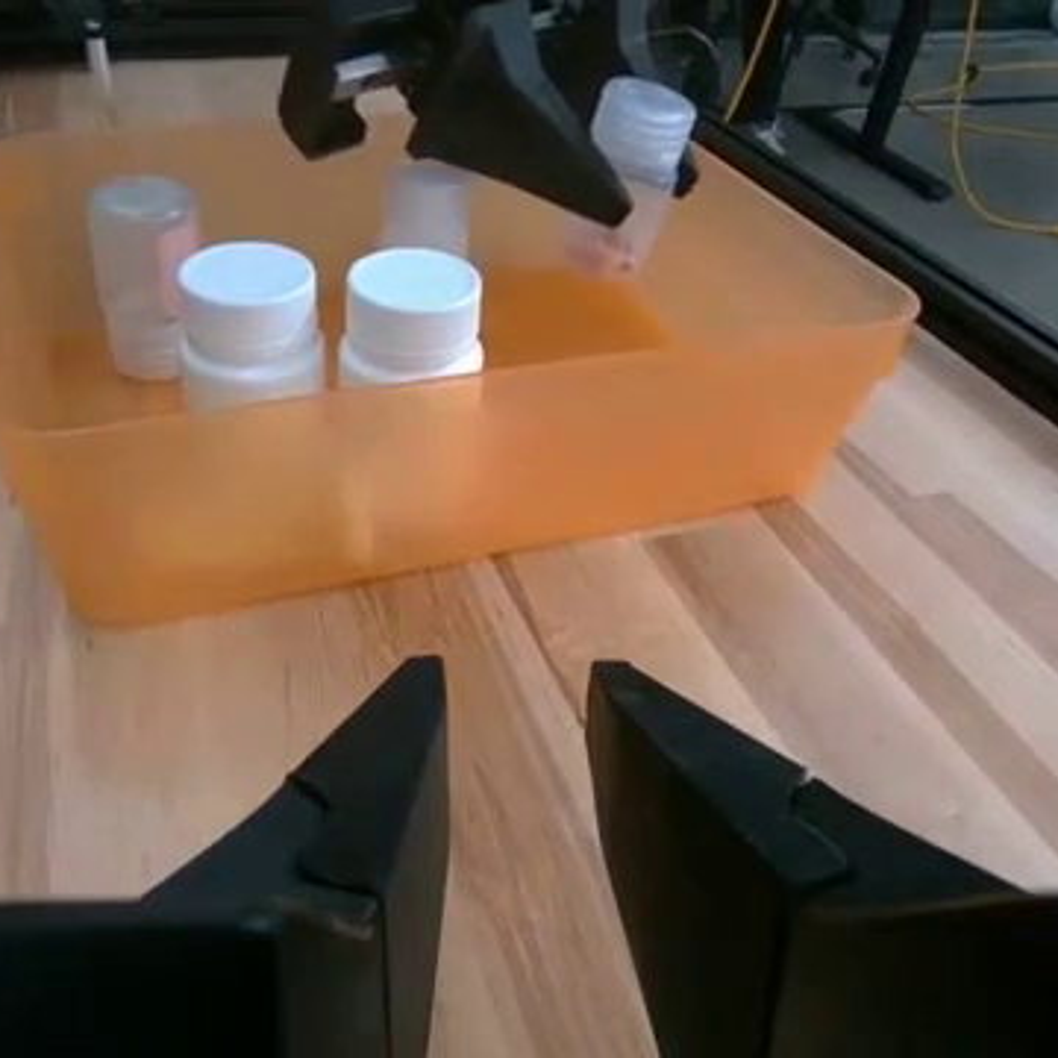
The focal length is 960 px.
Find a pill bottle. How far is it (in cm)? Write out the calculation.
Location: (145, 230)
Edges: (138, 177), (157, 381)
Size in pixels = √((157 − 138)² + (381 − 177)²) = 205 px
Real size ≈ 6.7 cm
Distance from the camera = focal length × real size / size in pixels = 960 × 6.7 / 205 = 31.4 cm
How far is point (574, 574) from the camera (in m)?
0.274
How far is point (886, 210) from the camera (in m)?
2.668
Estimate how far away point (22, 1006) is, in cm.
3.6
